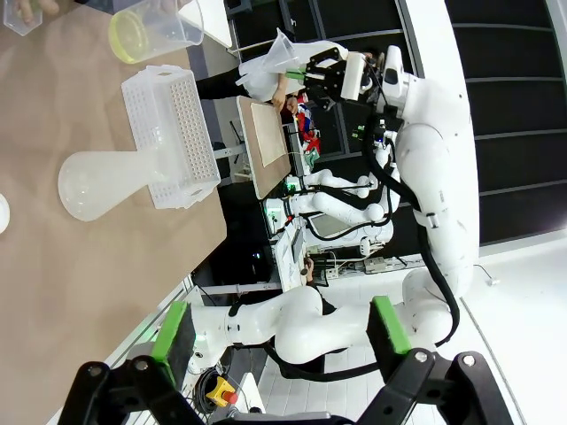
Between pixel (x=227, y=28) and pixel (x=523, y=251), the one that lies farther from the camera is pixel (x=523, y=251).
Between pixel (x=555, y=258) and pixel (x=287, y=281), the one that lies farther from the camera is pixel (x=555, y=258).
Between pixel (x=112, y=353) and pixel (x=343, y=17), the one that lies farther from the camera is pixel (x=343, y=17).
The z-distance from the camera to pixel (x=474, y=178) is 429 cm.
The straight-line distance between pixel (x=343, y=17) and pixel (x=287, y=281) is 426 cm.
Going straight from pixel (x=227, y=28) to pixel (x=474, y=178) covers 441 cm.
